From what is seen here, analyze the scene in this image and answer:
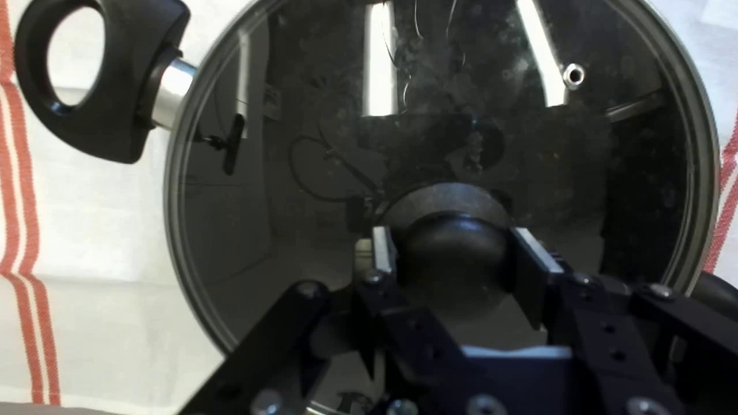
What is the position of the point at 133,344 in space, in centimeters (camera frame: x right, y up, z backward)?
(-20.8, -12.0, -37.3)

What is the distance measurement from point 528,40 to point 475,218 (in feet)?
0.292

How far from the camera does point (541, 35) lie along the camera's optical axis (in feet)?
0.611

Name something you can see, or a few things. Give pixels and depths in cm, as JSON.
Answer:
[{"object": "black knob", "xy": [455, 234], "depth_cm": 15.3}]

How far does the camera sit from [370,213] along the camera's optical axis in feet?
0.688

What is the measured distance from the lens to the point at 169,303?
36.1 centimetres

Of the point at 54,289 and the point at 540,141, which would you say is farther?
the point at 54,289

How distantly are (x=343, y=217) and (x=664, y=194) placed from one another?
0.154m

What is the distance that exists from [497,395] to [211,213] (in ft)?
0.578

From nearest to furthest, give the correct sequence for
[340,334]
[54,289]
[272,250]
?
[340,334], [272,250], [54,289]

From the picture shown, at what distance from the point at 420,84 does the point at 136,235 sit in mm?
273

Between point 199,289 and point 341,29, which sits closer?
point 341,29

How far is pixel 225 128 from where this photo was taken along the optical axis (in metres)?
0.205

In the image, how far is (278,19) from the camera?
191mm

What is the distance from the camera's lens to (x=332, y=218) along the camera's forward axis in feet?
0.699

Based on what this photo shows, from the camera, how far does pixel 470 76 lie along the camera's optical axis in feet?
0.630

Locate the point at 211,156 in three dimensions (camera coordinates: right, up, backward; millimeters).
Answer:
(-78, 26, -209)

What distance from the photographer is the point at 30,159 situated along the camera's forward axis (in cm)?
32.7
